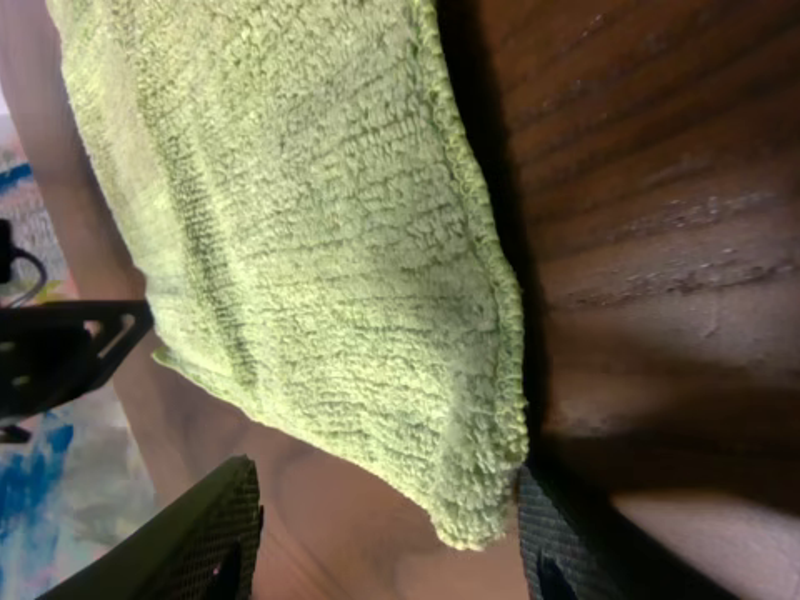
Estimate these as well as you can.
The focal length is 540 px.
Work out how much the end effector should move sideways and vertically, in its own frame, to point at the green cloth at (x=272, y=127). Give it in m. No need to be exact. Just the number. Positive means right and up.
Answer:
[-0.03, 0.06]
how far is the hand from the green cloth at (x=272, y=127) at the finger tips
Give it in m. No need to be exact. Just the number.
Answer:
0.08
